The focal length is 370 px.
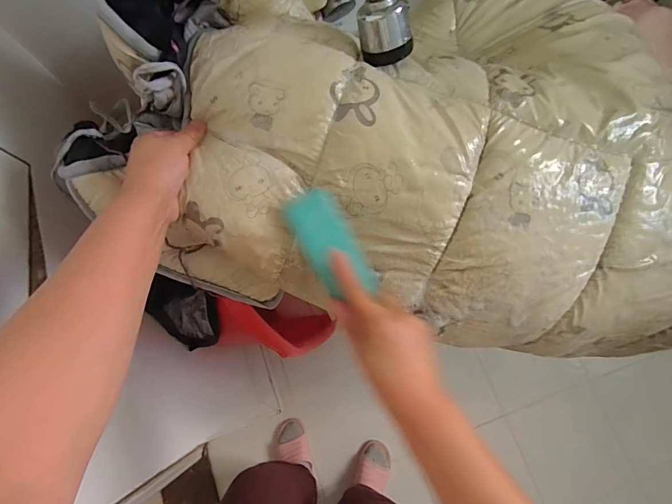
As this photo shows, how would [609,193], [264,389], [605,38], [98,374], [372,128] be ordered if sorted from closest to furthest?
[98,374] → [372,128] → [609,193] → [605,38] → [264,389]

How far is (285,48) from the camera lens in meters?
0.343

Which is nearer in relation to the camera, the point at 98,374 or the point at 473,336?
the point at 98,374

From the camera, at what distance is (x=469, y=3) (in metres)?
0.488

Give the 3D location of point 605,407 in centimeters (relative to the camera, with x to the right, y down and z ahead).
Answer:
(89.0, 51.5, 122.4)

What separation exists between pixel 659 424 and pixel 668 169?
45.18 inches

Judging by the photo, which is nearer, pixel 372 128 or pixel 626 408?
pixel 372 128

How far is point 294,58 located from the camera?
0.340 metres

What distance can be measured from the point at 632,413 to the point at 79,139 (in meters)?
1.565

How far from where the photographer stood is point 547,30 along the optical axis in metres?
0.479

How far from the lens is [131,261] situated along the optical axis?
0.939ft

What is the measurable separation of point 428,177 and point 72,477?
343 millimetres

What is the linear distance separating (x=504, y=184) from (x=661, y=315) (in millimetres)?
302

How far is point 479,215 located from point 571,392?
40.04 inches

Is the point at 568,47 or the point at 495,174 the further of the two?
the point at 568,47

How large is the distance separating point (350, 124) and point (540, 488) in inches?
47.72

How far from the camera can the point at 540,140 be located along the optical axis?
0.366 meters

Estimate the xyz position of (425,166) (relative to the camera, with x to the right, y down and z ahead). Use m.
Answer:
(0.083, -0.079, 0.341)

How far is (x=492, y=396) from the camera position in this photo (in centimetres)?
108.0

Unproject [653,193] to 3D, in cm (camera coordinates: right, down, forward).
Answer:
(33.6, -6.2, 39.2)

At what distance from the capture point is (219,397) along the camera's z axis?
41.58 inches

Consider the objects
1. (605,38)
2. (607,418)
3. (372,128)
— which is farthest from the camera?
(607,418)

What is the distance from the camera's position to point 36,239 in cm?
44.4
